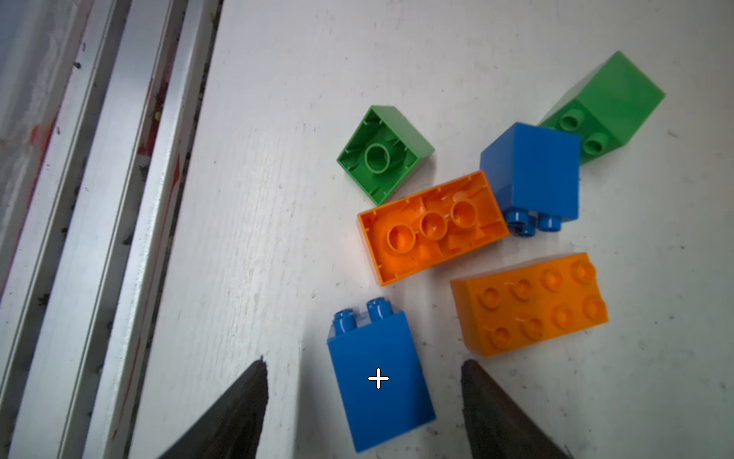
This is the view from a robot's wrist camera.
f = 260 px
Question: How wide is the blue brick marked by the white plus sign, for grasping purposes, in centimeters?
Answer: 3.2 cm

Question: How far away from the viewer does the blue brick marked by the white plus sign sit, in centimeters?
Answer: 9.7 cm

